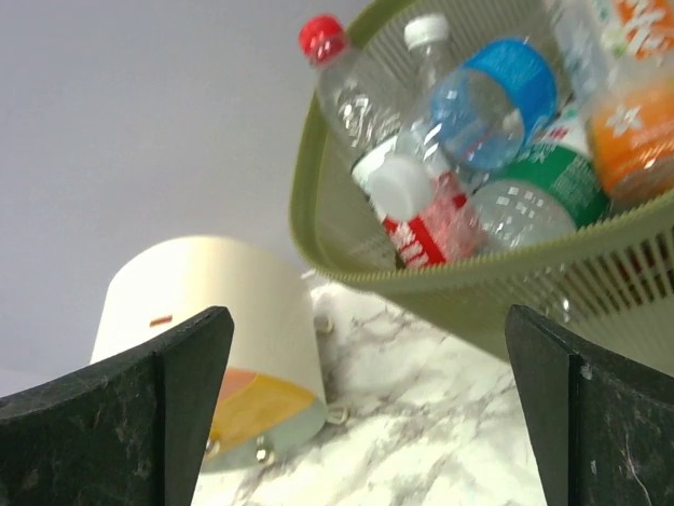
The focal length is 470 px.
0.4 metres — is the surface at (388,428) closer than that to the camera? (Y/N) N
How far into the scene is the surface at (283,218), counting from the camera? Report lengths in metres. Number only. 0.634
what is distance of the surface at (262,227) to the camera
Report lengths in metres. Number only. 0.645
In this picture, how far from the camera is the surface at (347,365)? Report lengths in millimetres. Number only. 601
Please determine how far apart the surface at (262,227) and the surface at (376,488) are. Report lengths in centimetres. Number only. 35.3
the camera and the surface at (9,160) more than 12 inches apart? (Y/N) Y
